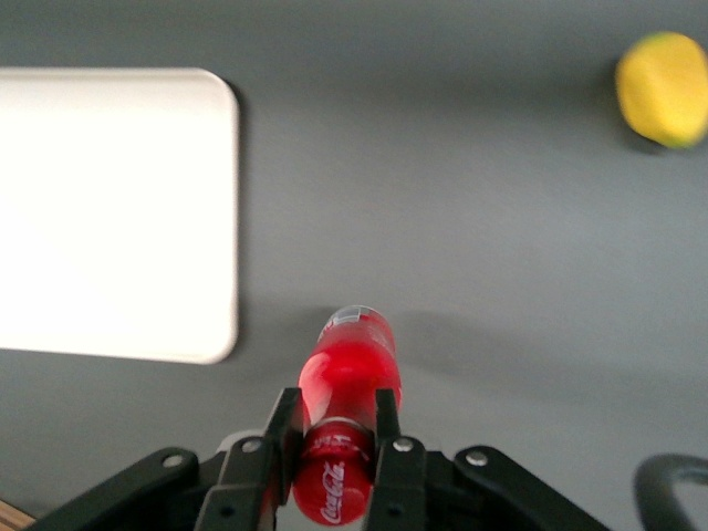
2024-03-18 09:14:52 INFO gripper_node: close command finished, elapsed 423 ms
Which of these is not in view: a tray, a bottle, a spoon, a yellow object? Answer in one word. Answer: Spoon
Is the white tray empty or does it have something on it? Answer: The part of the white tray in view is empty.
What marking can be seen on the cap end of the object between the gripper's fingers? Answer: It has the Coca-Cola name in white script lettering.
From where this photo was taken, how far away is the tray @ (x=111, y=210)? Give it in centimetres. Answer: 40.5 cm
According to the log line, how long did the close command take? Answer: 423 ms
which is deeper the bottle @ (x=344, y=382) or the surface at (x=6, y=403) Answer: the surface at (x=6, y=403)
